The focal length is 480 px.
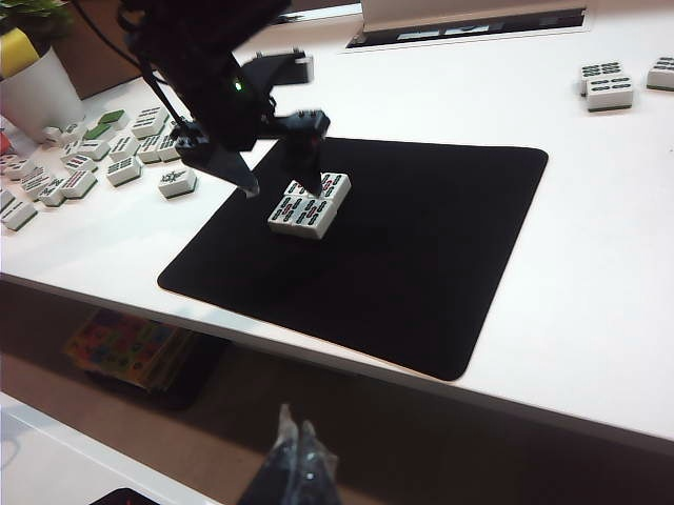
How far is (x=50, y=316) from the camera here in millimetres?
1788

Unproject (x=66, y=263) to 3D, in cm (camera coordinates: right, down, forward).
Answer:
(-36.3, 1.7, 63.3)

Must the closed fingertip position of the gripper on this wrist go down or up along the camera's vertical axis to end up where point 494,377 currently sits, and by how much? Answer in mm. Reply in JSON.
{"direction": "down", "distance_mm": 58}

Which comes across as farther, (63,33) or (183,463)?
(183,463)

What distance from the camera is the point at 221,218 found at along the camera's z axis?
1.965 ft

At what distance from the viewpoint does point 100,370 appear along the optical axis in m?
1.250

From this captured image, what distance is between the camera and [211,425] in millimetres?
1281

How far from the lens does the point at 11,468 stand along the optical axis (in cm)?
47.0

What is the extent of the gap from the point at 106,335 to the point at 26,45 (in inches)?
30.87

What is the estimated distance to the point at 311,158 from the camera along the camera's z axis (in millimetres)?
423

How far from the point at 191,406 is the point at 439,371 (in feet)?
3.727

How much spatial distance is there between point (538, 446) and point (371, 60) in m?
0.856

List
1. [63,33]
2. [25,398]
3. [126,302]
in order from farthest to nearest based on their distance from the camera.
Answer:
[25,398] → [63,33] → [126,302]

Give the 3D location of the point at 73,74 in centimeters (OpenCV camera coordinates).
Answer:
(-56.7, -37.1, 100.9)

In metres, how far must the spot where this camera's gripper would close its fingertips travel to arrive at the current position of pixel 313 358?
0.349

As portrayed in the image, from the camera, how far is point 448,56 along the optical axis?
0.720 metres

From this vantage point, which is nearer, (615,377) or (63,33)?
(615,377)

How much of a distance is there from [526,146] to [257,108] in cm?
29.9

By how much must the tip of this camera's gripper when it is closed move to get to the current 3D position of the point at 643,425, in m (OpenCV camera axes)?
(0.204, 0.076, 0.216)

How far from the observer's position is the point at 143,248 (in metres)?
0.606

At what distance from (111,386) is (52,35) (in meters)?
0.985

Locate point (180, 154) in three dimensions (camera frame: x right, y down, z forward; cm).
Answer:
(-15.9, -9.5, 47.0)

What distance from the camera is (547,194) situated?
0.473 metres

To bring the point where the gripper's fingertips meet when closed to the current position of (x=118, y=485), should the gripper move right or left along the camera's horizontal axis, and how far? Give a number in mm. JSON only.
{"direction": "left", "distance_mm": 191}

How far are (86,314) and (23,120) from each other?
1.022 meters

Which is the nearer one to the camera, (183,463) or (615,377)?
(615,377)

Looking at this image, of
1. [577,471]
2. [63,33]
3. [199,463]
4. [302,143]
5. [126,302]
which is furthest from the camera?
[199,463]
